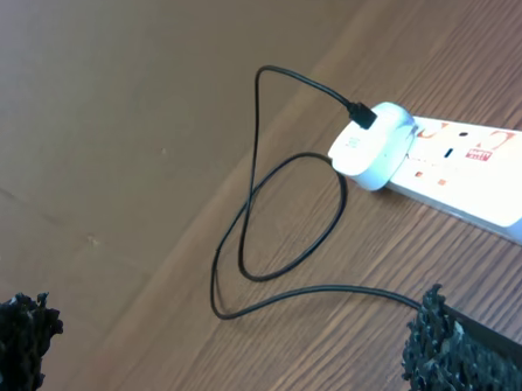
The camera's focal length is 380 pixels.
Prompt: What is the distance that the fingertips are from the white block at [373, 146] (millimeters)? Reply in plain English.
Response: About 238 millimetres from the white block at [373, 146].

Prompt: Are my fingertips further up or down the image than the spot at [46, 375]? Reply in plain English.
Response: The fingertips are further up in the image.

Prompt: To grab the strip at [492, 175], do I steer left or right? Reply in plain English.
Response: Looks like right.

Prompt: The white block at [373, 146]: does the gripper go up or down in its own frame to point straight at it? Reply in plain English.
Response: Go down.

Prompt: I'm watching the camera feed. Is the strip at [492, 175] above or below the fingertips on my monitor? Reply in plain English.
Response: The strip at [492, 175] appears above the fingertips in the shot.

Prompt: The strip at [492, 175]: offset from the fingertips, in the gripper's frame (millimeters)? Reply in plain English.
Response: Move the gripper 159 millimetres to the right, 23 millimetres down and 141 millimetres forward.

